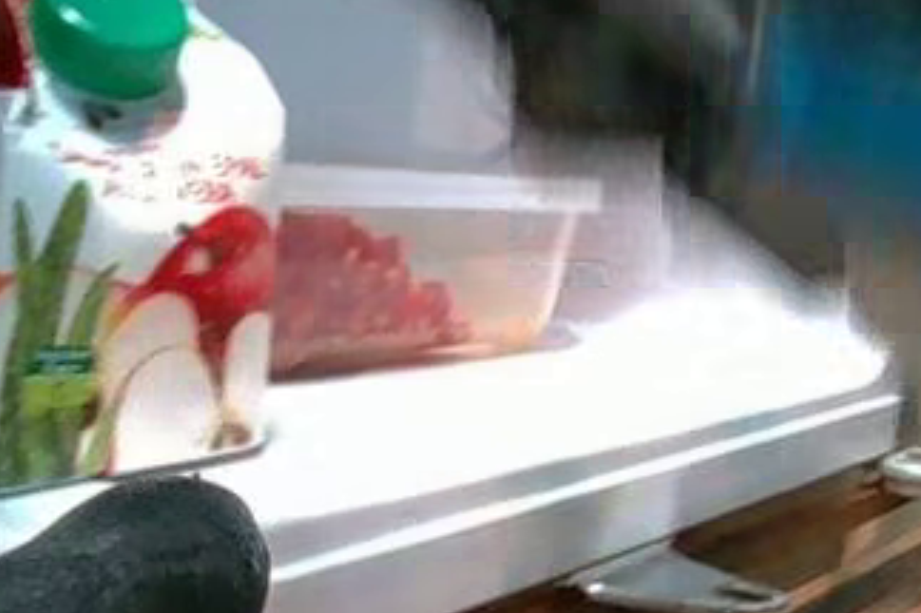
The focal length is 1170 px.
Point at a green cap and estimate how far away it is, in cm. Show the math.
Position in the image: (112, 24)
Edges: (31, 3), (183, 41)
Size in pixels = √((183 - 31)² + (41 - 3)²) = 157 px
Physical size ≈ 2.7 cm
Depth = focal length · physical size / size in pixels = 1170 · 2.7 / 157 = 20.1 cm
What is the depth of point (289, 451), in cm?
26.7
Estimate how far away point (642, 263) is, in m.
0.495
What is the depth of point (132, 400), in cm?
22.8
